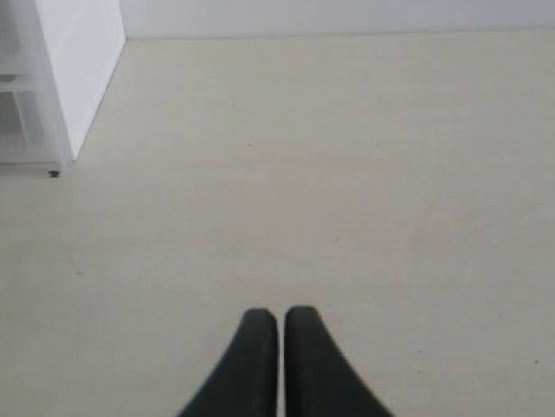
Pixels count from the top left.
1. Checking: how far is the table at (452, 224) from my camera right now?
approx. 41.7 centimeters
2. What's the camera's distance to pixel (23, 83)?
approx. 43.6 centimeters
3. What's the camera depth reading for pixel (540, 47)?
approx. 64.1 centimeters
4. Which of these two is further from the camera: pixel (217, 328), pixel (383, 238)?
pixel (383, 238)
